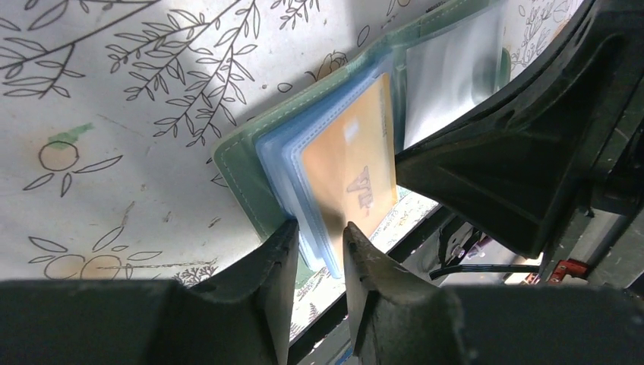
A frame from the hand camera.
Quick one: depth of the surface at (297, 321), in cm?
20.8 cm
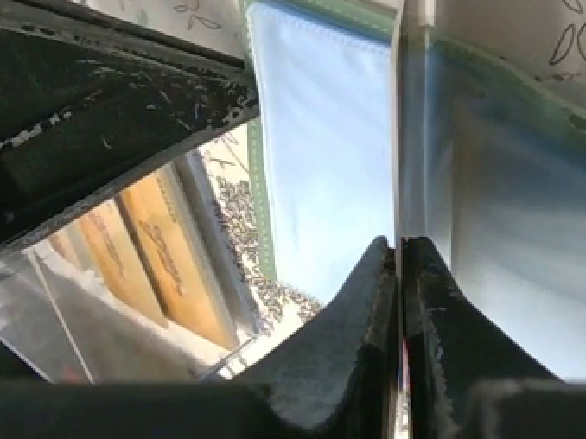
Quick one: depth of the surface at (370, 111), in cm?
17.1 cm
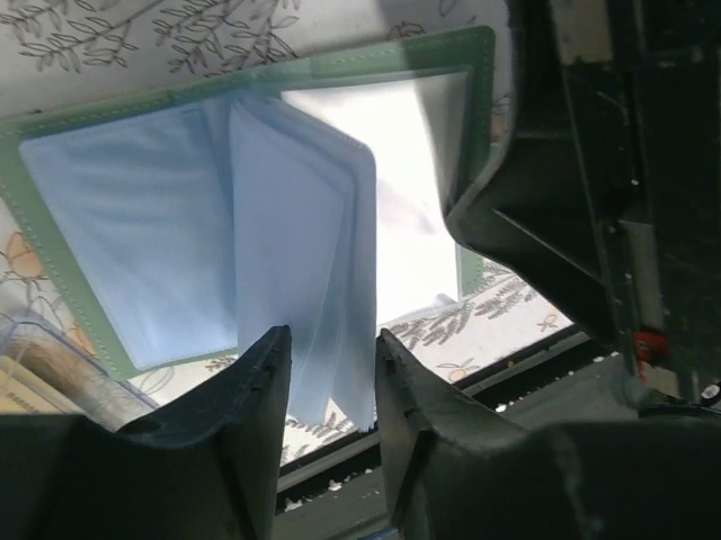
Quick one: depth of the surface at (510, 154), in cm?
12.3 cm
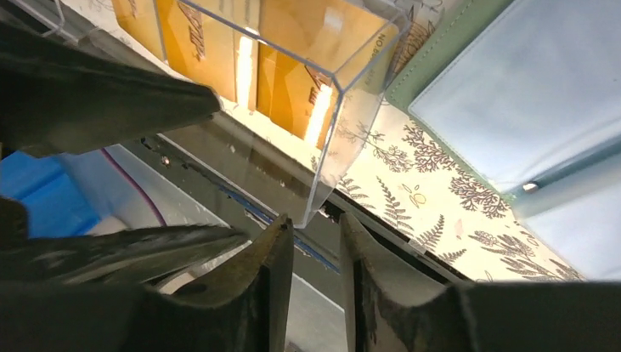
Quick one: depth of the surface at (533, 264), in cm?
19.6 cm
